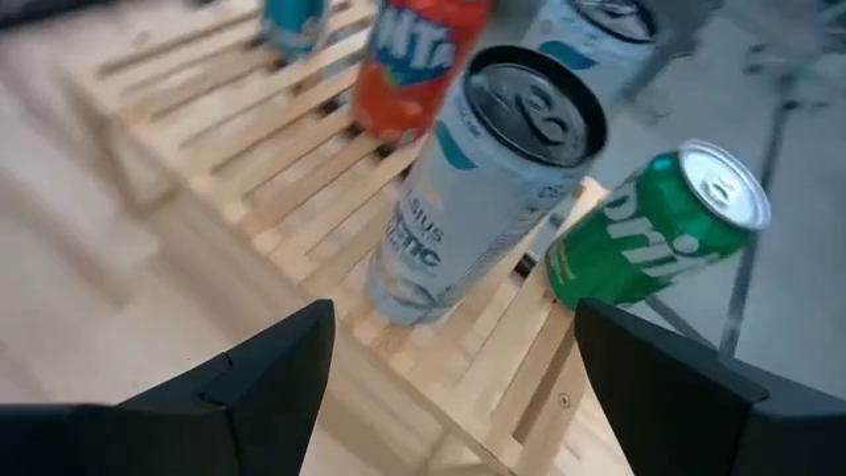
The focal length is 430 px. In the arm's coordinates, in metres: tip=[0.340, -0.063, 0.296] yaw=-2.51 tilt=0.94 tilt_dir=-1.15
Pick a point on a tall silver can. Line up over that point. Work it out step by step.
Tall silver can: at (471, 185)
Going straight down, the gripper lands at: (330, 447)
Offset right in the image ≈ 0.013 m
Offset up in the image ≈ 0.056 m
Image right, in the arm's axes = (cos(yaw), sin(yaw)) = (cos(-2.51), sin(-2.51)) = (-0.807, -0.590)
Image up, in the arm's axes = (-sin(yaw), cos(yaw)) = (0.590, -0.807)
Move = offset right × image right + offset up × image up = 0.013 × (-0.807, -0.590) + 0.056 × (0.590, -0.807) = (0.023, -0.053) m
Goal = tip + move = (0.340, -0.063) + (0.023, -0.053) = (0.363, -0.116) m
Length of the move = √(0.023² + (-0.053)²) = 0.058 m
Lined up to begin with (within 0.02 m)? 0.058 ≥ 0.02, so no
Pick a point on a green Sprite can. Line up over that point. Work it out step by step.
Green Sprite can: at (656, 232)
Going straight down, the gripper lands at: (330, 447)
Offset right in the image ≈ 0.131 m
Offset up in the image ≈ 0.080 m
Image right, in the arm's axes = (cos(yaw), sin(yaw)) = (cos(-2.51), sin(-2.51)) = (-0.807, -0.590)
Image up, in the arm's axes = (-sin(yaw), cos(yaw)) = (0.590, -0.807)
Move = offset right × image right + offset up × image up = 0.131 × (-0.807, -0.590) + 0.080 × (0.590, -0.807) = (-0.059, -0.142) m
Goal = tip + move = (0.340, -0.063) + (-0.059, -0.142) = (0.281, -0.205) m
Length of the move = √((-0.059)² + (-0.142)²) = 0.154 m
Lined up to begin with (within 0.02 m)? 0.154 ≥ 0.02, so no
